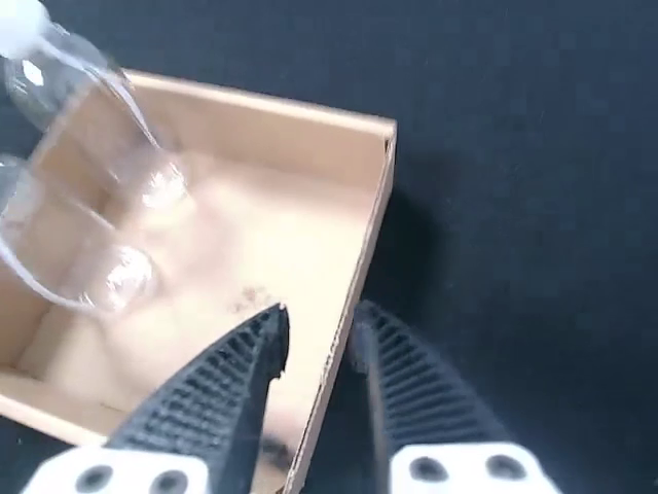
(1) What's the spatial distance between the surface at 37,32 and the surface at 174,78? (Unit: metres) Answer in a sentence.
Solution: My estimate is 0.122 meters.
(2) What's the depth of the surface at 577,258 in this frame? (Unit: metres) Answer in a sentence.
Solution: The depth is 0.210 meters.
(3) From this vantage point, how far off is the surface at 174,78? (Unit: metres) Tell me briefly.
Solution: 0.278 meters.
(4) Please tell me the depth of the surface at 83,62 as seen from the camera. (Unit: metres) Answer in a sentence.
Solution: The camera is 0.172 meters from the surface at 83,62.
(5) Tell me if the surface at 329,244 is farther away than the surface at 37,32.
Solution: Yes
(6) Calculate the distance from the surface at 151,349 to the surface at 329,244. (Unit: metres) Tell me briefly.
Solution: Straight line: 0.098 meters.
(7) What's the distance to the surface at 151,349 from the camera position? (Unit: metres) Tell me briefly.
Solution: Roughly 0.222 meters from the viewpoint.
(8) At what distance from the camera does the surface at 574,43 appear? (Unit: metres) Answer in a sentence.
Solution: It's about 0.251 meters away.
